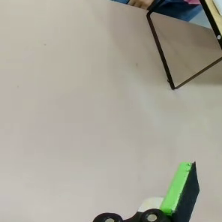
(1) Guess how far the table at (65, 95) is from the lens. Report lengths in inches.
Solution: I'd say 20.1 inches.
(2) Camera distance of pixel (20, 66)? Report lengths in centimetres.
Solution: It's 46.1 centimetres away.
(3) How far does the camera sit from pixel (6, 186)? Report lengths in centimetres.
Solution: Estimated at 34.9 centimetres.
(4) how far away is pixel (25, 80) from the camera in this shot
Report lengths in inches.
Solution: It's 18.0 inches away.
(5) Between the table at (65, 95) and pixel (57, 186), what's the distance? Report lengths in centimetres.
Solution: They're about 17.7 centimetres apart.
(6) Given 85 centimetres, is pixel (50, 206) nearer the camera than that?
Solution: yes
